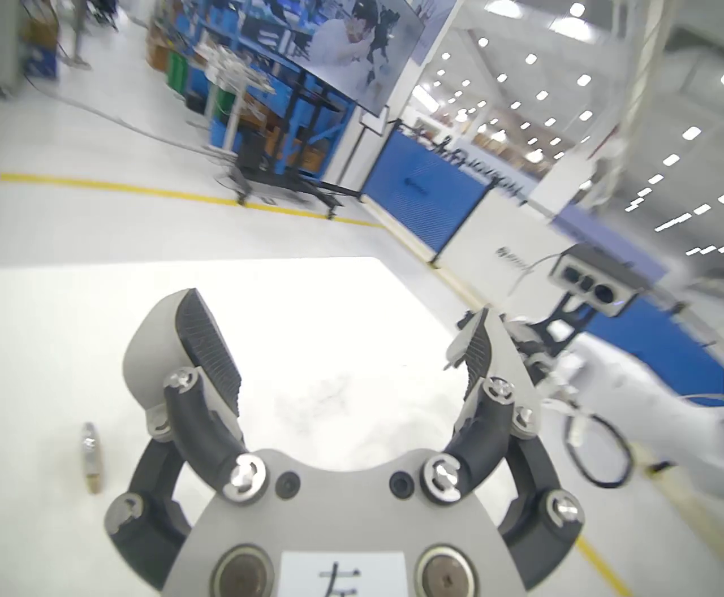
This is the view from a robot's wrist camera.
Query: Checking: how far is point (233, 199) from my camera right now?
A: 2.17m
B: 1.23m
Result: A
Query: Depth-wise, point (311, 223) or point (239, 236): which comes first?
A: point (311, 223)
B: point (239, 236)
Result: B
Query: is point (164, 115) behind point (405, 372) depth-wise
A: Yes
B: No
Result: A
Query: Depth reading at point (388, 169)?
A: 32.69m
B: 3.66m
C: 7.59m
D: 15.75m
Result: B
Query: Can you tell how far point (364, 113) is from the camera?
A: 2.70m
B: 7.03m
C: 4.36m
D: 1.68m
Result: A
Query: Give an estimate of the distance between point (233, 199) and point (364, 113).
A: 1.63m
B: 0.87m
C: 3.04m
Result: A
Query: What is the direct line distance between point (311, 223) and point (164, 115)?
A: 3.21m
B: 2.03m
C: 0.81m
D: 1.28m
Result: B
